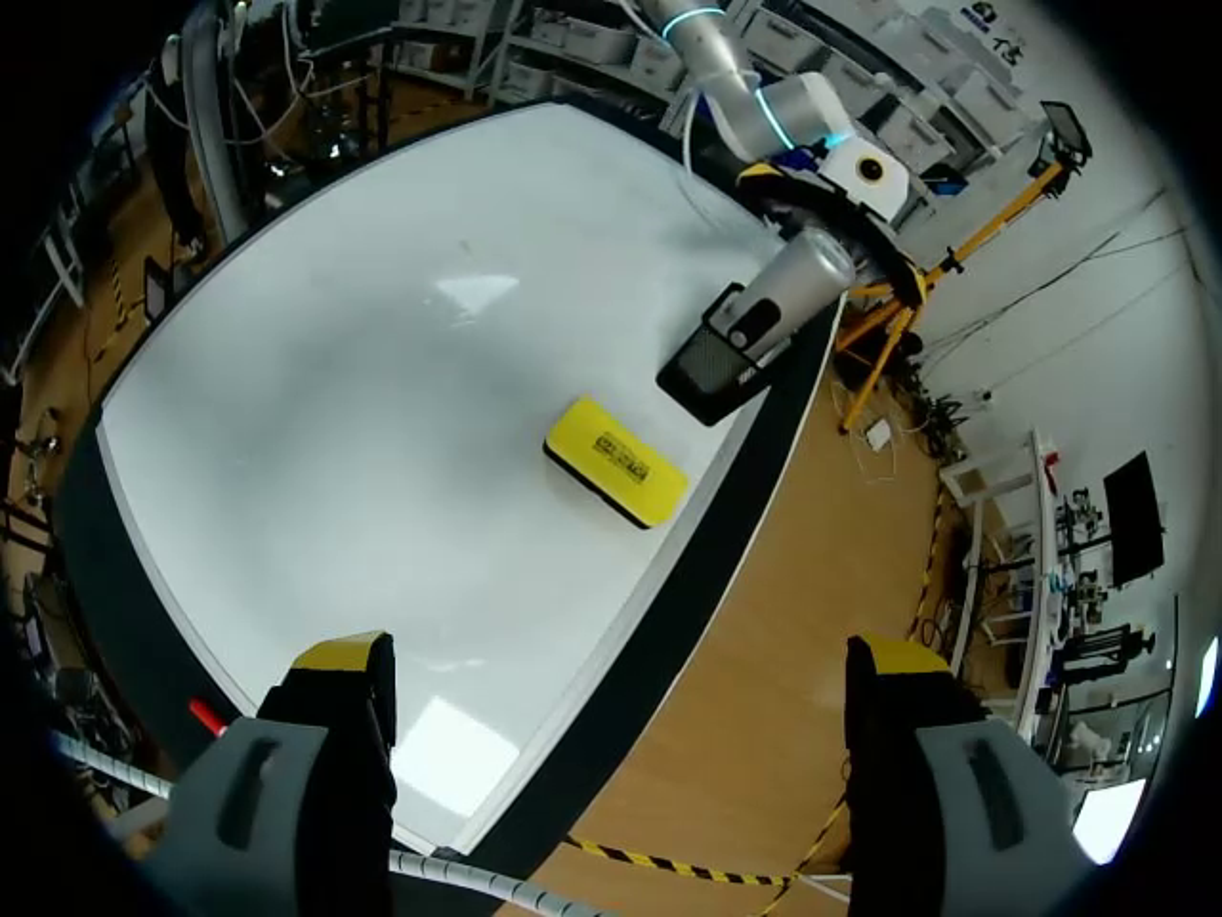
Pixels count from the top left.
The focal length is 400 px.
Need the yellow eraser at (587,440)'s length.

0.111 m

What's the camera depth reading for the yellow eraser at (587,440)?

0.299 m

